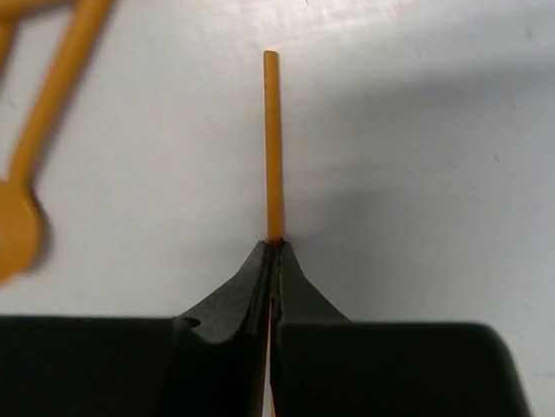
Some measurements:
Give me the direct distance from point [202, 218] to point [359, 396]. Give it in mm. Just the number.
128
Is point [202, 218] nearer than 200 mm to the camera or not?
yep
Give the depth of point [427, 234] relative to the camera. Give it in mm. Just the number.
140
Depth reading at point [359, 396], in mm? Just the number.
30
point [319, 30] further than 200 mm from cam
nope
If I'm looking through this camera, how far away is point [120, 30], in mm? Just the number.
134
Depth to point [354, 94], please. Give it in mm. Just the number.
128
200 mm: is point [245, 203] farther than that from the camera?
nope
